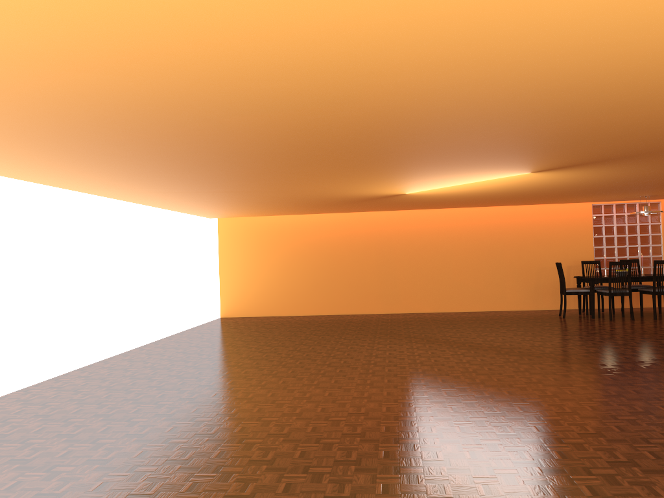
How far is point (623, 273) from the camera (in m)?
8.311
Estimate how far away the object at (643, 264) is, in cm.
832.1
